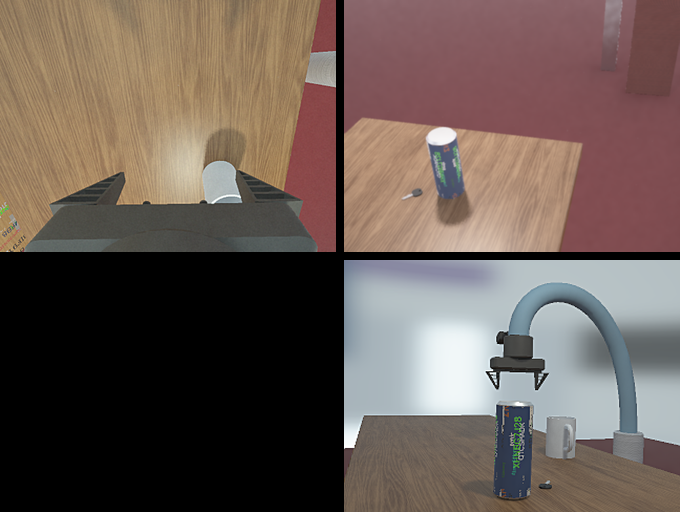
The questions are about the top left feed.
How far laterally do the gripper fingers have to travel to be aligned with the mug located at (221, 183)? right 5.6 centimeters
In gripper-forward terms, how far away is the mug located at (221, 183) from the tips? roughly 8.4 centimeters
